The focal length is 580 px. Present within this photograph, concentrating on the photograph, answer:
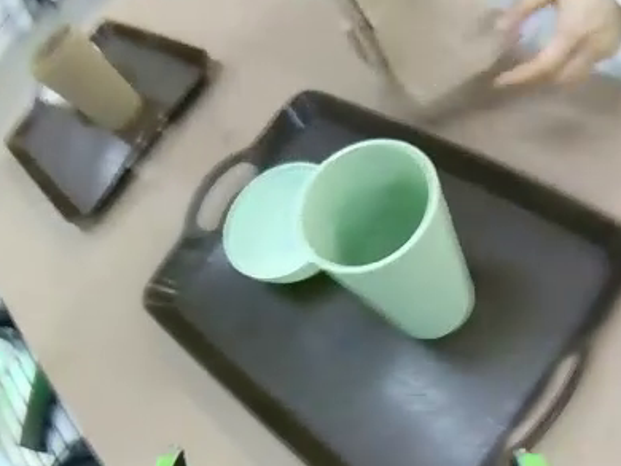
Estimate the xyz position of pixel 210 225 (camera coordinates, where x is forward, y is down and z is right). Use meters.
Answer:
(0.597, -0.009, -0.104)

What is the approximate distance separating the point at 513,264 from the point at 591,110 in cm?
16.8

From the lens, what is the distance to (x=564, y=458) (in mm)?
358

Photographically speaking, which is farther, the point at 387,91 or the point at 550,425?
the point at 387,91

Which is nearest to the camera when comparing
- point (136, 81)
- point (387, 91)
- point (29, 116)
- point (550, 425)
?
point (550, 425)

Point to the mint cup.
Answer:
(390,240)

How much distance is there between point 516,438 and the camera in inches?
14.49

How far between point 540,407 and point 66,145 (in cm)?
75.8

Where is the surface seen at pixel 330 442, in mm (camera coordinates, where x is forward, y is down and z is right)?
(438, 167, 15)

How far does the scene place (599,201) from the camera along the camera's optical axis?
1.412ft

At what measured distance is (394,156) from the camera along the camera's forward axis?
34.8cm

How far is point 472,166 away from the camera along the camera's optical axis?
48.0 centimetres

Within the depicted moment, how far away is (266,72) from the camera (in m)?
0.690

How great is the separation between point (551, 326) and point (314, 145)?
0.984 ft

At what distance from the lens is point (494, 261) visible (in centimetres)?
44.6

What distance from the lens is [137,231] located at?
667 mm

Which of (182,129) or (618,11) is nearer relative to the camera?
(618,11)

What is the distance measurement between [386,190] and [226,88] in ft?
1.311
